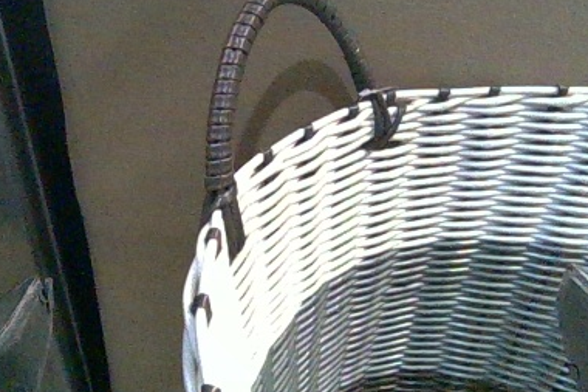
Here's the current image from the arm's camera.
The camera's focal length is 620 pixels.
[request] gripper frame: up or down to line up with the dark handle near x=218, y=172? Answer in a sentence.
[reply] In gripper coordinates, pointing straight at the dark handle near x=218, y=172 requires the gripper to move down.
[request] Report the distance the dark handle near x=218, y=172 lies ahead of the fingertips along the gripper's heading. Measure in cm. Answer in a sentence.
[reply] The gripper's remaining advance to be level with the dark handle near x=218, y=172 is 15.0 cm.
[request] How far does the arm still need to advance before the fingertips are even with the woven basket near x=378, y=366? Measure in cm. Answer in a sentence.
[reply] Measured along the approach axis, the fingertips are short of the woven basket near x=378, y=366 by 26.4 cm.
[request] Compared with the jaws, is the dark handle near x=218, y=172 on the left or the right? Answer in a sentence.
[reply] The lateral correction needed for the dark handle near x=218, y=172 is to the left.
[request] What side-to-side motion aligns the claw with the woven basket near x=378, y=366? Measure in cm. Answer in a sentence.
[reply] With respect to the gripper tips, the lateral displacement of the woven basket near x=378, y=366 is 10.3 cm to the right.
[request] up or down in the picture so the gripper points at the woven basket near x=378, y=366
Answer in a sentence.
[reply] To point straight at the woven basket near x=378, y=366, the robot's hand shifts in its camera picture down.
